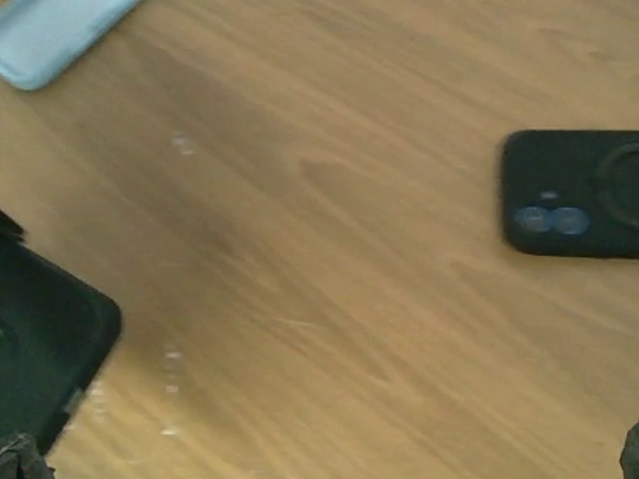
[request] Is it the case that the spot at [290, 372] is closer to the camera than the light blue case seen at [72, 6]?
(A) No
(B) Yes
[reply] B
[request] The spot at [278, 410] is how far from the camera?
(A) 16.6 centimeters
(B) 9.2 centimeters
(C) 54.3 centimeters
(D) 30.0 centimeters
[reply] D
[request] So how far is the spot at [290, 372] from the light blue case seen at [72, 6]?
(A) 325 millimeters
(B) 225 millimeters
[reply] A
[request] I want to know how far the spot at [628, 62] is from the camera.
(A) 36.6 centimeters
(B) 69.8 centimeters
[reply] A
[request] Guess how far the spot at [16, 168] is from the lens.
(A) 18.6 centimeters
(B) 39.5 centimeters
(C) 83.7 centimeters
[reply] B
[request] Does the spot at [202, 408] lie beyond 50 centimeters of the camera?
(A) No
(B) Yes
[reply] A
